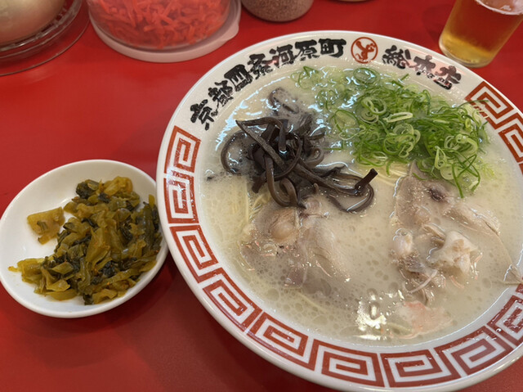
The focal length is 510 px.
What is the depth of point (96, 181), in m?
0.290
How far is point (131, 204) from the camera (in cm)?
27.6
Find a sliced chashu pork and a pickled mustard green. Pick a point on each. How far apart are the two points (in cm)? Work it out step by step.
Sliced chashu pork: at (441, 236), depth ≈ 26.1 cm
Pickled mustard green: at (98, 244), depth ≈ 24.7 cm
Difference across the image ≈ 17.2 cm
Depth difference = 26.1 − 24.7 = 1.4 cm
Straight-line distance = √(difference across the image² + depth difference²) = √(17.2² + 1.4²) = 17.3 cm
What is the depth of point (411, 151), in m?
0.294
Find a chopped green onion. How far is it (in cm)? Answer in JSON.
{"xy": [400, 123], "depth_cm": 29.2}
